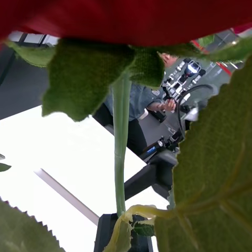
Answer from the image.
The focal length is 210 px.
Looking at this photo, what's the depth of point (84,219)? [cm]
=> It's about 59.5 cm away.
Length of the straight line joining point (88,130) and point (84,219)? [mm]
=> Close to 340 mm.
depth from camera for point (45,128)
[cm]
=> 76.6 cm from the camera.
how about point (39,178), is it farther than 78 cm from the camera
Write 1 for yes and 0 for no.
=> 0
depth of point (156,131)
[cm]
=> I'd say 400.4 cm.
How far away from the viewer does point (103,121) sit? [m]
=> About 1.456 m from the camera.
